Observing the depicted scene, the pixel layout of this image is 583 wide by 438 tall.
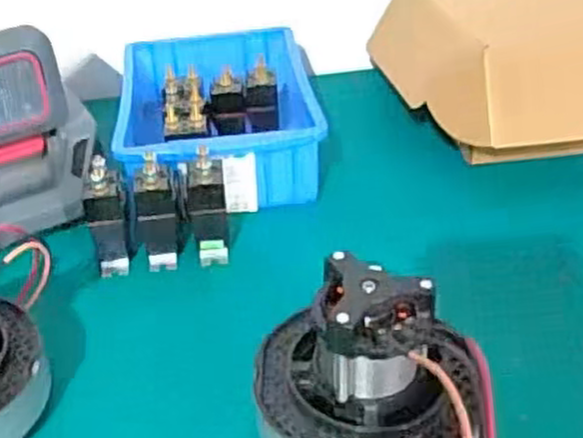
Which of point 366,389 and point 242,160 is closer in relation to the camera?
point 366,389

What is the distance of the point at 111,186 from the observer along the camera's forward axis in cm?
56.5

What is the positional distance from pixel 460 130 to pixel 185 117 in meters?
0.23

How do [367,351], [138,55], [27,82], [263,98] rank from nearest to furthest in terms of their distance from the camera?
[367,351] → [27,82] → [263,98] → [138,55]

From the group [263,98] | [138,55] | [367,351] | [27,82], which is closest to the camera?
[367,351]

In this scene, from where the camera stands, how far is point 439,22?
28.01 inches

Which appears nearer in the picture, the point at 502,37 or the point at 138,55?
the point at 502,37

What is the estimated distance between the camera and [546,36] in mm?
642

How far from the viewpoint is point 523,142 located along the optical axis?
2.066 ft

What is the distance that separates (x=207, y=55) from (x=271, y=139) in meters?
0.22

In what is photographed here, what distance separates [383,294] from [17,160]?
1.230ft

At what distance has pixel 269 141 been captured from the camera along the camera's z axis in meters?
0.62

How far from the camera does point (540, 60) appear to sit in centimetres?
63.7

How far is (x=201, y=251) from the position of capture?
589 millimetres

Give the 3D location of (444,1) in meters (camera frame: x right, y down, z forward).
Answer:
(0.142, -0.204, 0.716)

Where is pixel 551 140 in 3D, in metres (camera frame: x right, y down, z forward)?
(0.211, -0.064, 0.638)

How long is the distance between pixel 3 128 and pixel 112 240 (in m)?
0.13

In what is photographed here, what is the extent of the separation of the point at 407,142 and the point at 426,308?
35.7 cm

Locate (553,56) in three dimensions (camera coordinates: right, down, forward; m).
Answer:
(0.214, -0.134, 0.641)

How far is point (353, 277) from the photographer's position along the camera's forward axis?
39.9 centimetres

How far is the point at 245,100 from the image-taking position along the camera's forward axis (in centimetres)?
69.3

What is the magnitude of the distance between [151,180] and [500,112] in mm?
290

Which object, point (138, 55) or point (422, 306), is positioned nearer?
point (422, 306)
